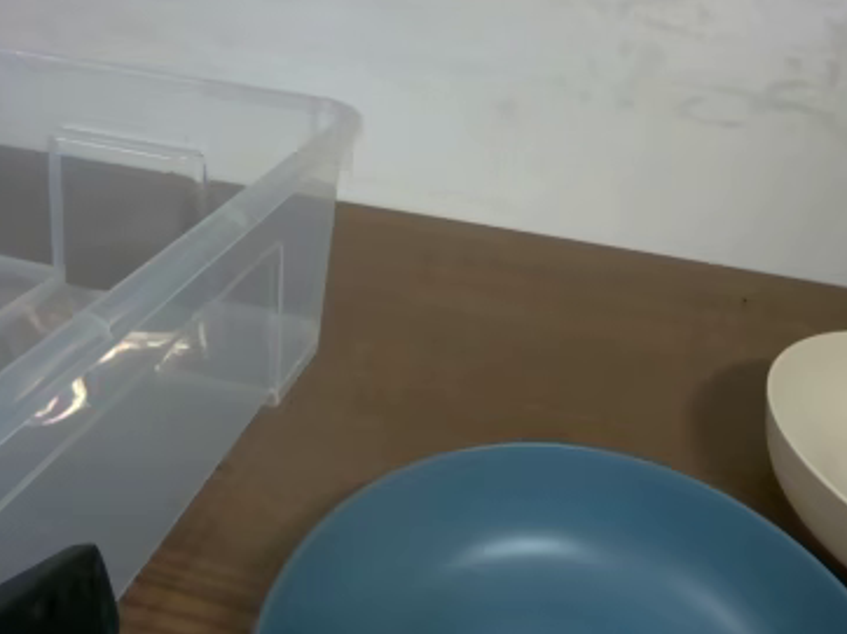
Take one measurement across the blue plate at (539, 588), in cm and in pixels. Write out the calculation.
Actual span ≈ 19.3 cm
Opposite edges: (274, 588), (843, 588)
Span in the image = 843 - 274 = 569 px
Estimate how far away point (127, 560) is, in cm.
27.9
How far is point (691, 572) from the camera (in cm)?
30.0
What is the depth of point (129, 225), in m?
0.443
